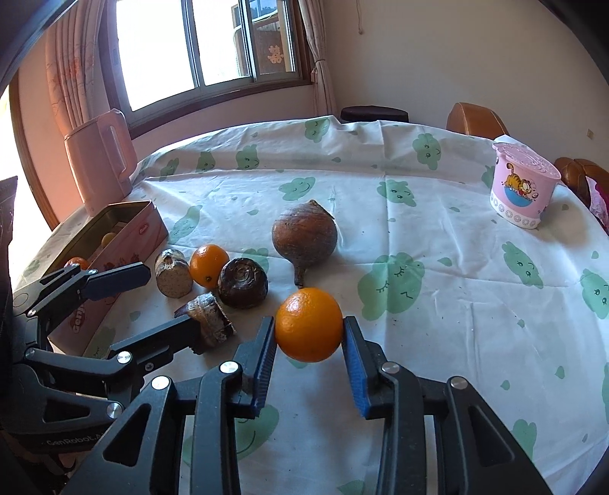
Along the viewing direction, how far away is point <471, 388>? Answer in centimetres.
6 cm
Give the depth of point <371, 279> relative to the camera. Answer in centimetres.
17 cm
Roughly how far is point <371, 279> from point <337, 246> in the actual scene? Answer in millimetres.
46 mm
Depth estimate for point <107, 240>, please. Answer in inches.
9 in
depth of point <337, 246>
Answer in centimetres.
20 cm
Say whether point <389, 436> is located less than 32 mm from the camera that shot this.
no
